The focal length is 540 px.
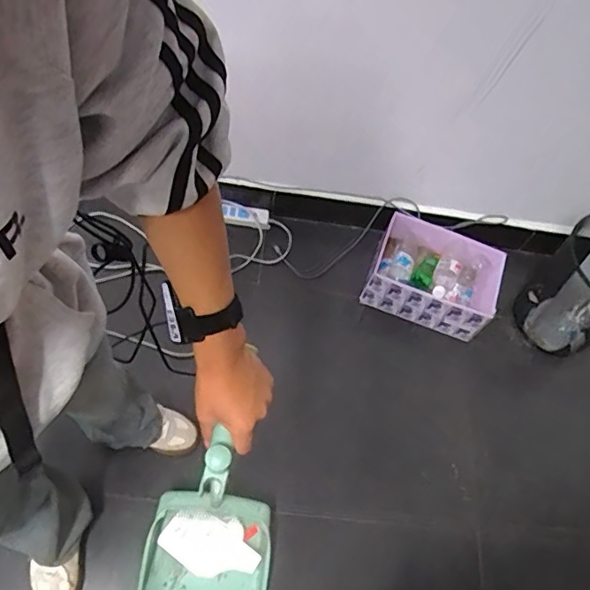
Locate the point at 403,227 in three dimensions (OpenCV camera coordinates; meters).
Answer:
(0.312, -0.195, 1.556)

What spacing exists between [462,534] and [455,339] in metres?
0.52

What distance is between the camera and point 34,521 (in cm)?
100.7

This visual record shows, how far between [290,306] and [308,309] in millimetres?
55

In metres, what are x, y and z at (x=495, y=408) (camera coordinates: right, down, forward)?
(0.545, 0.308, 1.463)

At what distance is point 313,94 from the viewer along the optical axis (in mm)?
1356

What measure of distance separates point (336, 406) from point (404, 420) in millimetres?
186

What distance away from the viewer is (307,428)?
4.533 feet

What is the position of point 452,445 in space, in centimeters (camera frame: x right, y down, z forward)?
(41.3, 39.4, 141.3)

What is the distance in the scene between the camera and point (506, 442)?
1418 mm

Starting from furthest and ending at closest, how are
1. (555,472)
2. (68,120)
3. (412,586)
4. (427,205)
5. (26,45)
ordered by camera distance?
1. (427,205)
2. (555,472)
3. (412,586)
4. (68,120)
5. (26,45)

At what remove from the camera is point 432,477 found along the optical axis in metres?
1.36

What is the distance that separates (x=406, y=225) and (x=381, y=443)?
61.1 cm

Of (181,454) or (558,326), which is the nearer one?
(181,454)

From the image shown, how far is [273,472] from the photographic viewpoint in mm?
1303

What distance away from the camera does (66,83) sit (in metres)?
0.25

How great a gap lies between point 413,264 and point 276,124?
1.753ft

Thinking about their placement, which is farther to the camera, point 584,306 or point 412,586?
point 584,306

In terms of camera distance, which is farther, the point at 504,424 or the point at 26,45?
the point at 504,424

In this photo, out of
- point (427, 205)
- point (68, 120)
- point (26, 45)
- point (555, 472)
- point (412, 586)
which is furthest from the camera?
point (427, 205)

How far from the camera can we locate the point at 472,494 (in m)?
1.33

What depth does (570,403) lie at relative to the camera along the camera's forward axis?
1469 mm

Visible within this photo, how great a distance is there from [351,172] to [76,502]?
1064mm
